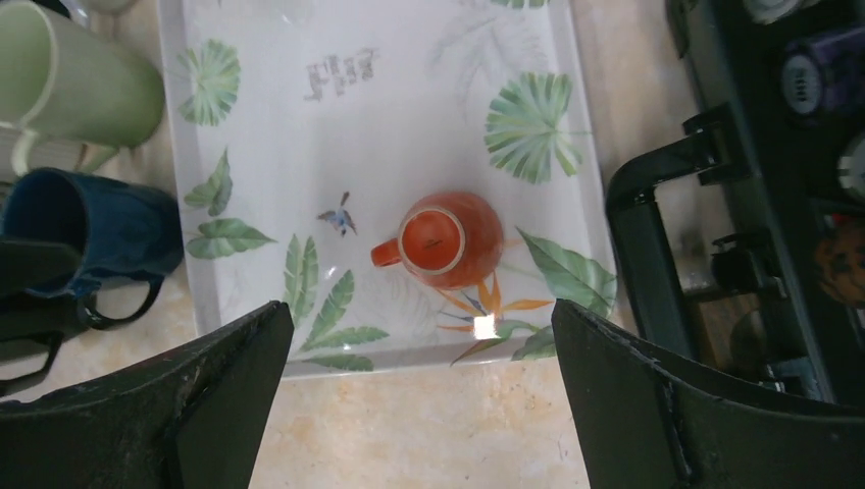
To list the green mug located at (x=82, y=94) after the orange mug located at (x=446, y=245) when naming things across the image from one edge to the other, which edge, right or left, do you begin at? right
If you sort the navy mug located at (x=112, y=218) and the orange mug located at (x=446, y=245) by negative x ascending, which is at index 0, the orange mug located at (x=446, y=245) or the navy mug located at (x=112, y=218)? the orange mug
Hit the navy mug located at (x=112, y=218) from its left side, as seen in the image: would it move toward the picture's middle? yes
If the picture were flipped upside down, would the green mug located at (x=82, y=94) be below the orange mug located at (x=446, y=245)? yes
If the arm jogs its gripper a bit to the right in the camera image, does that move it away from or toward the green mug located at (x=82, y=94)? away from
